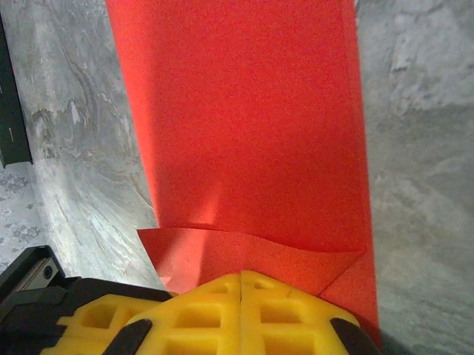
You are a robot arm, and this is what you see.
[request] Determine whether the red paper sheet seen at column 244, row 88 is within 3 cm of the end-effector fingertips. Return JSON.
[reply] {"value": false}
